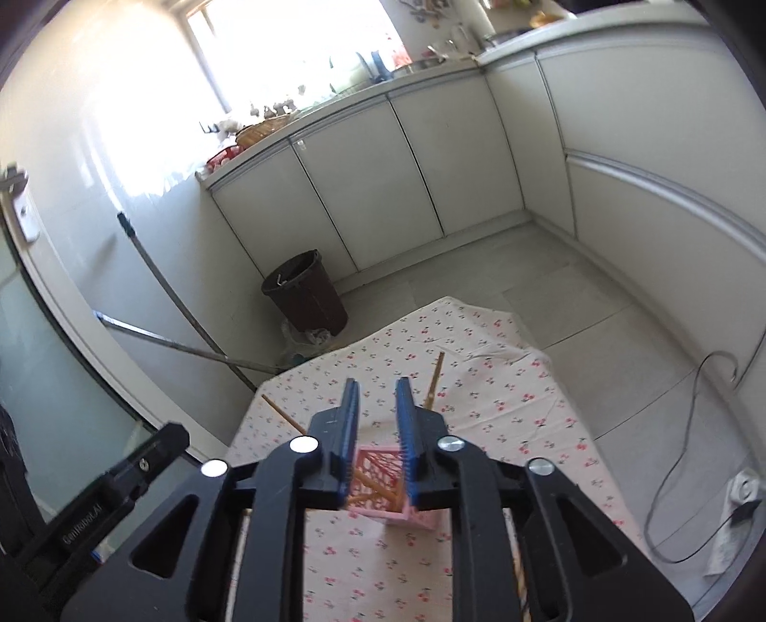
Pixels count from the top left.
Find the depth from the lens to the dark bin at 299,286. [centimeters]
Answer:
approx. 98.4 centimeters
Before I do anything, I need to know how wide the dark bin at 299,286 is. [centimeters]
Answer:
approx. 21.2 centimeters
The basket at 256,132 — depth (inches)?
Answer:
approx. 38.6 inches
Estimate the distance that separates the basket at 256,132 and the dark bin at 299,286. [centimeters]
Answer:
approx. 70.2 centimeters
